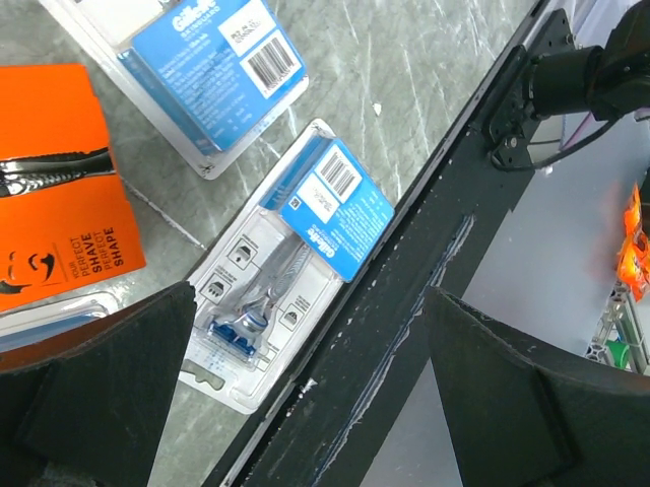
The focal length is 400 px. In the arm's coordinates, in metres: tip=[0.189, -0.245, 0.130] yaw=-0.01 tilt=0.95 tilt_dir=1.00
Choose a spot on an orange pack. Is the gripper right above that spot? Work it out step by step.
Orange pack: at (71, 237)
Where the gripper would land: (198, 255)
Gap right in the picture ≈ -0.068 m
Gap up in the picture ≈ 0.016 m
Picture right, in the arm's axes = (cos(yaw), sin(yaw)) = (cos(-0.01), sin(-0.01)) = (1.000, -0.010)
Picture up, in the arm's axes = (-sin(yaw), cos(yaw)) = (0.010, 1.000)
Move = gap right * picture right + gap up * picture up = -0.068 * (1.000, -0.010) + 0.016 * (0.010, 1.000) = (-0.068, 0.017) m
Goal = tip + move = (0.189, -0.245) + (-0.068, 0.017) = (0.121, -0.228) m
Distance to move = sqrt((-0.068)^2 + 0.017^2) = 0.070 m
Lined up (within 0.02 m)? 0.070 >= 0.02, so no
